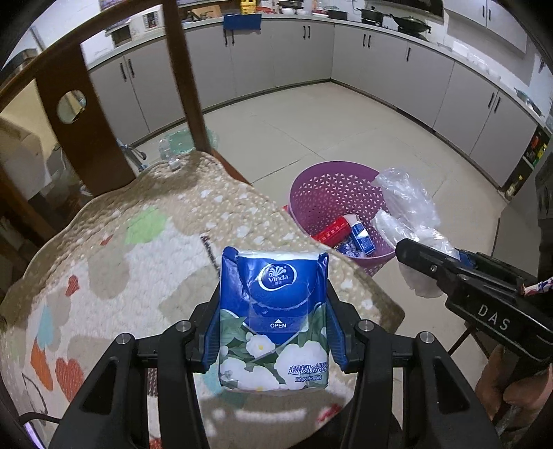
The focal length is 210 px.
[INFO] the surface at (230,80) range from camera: 132.9cm
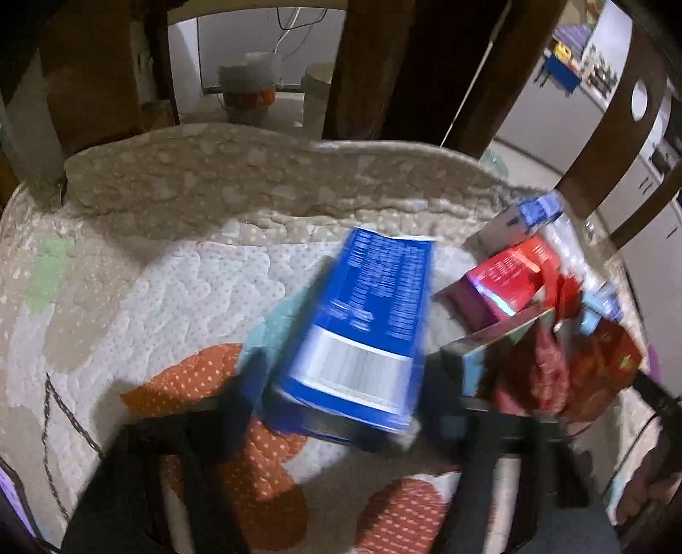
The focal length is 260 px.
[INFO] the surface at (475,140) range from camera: 15.0cm
